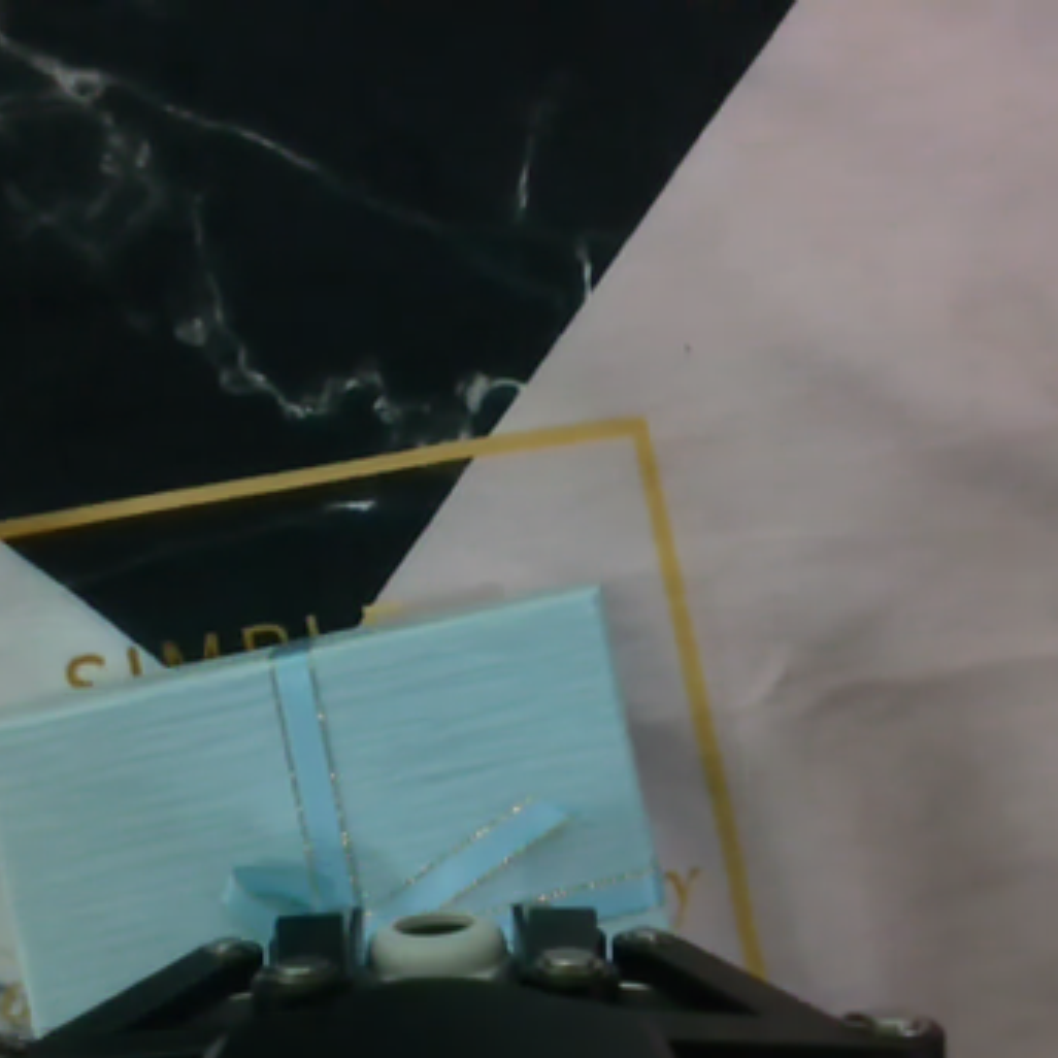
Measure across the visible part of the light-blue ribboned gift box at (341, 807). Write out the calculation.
True size ≈ 15.4 cm
Edge pixels: (3, 870), (629, 755)
Apparent size = √((629 - 3)² + (870 - 755)²) = 636 px
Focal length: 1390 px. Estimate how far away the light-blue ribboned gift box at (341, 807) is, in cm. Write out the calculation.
Depth = focal length × true size / apparent size = 1390 × 15.4 / 636 = 33.7 cm
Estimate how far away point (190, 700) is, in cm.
33.8
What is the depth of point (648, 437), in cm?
40.2
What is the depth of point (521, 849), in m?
0.346
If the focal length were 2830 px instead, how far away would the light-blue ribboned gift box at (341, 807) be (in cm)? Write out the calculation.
Depth = focal length × true size / apparent size = 2830 × 15.4 / 636 = 68.5 cm
